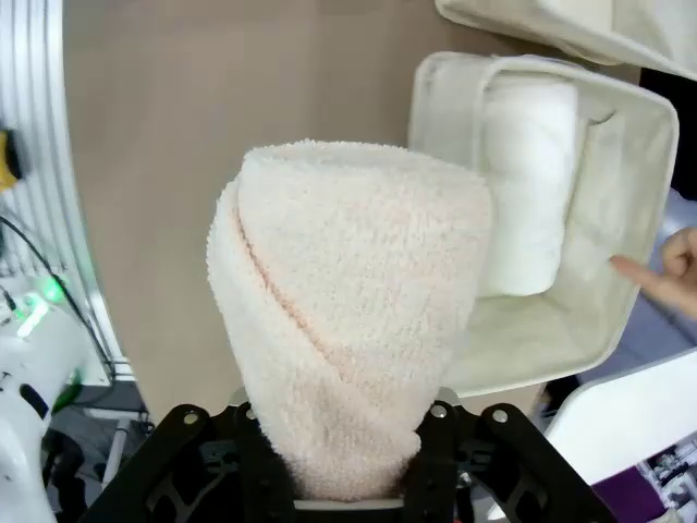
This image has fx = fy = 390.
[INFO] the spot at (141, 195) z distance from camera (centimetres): 32
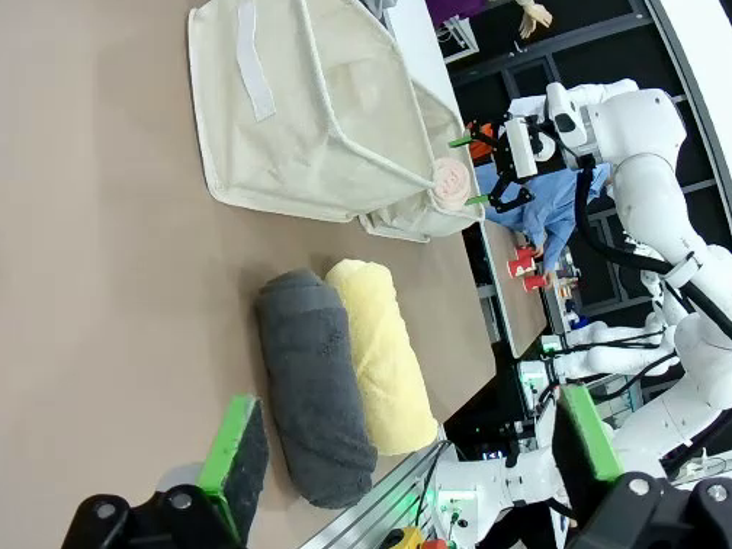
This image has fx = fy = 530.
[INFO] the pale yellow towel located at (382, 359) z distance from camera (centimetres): 56
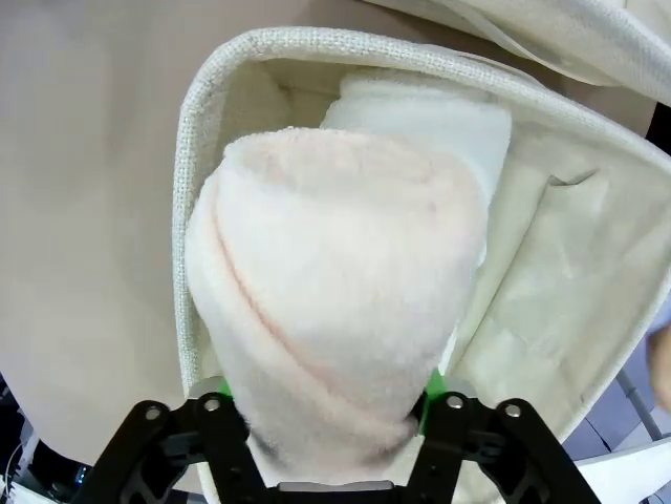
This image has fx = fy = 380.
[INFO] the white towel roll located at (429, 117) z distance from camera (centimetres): 13
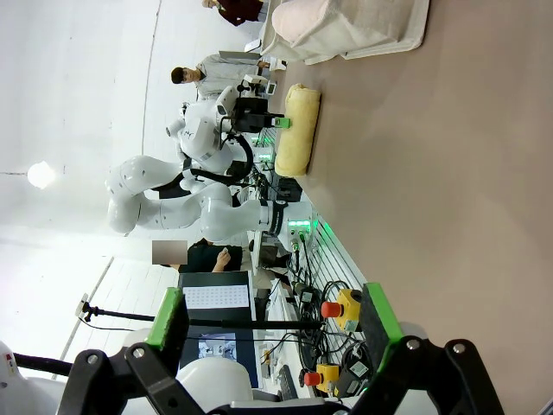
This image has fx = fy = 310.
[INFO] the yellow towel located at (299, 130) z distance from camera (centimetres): 70
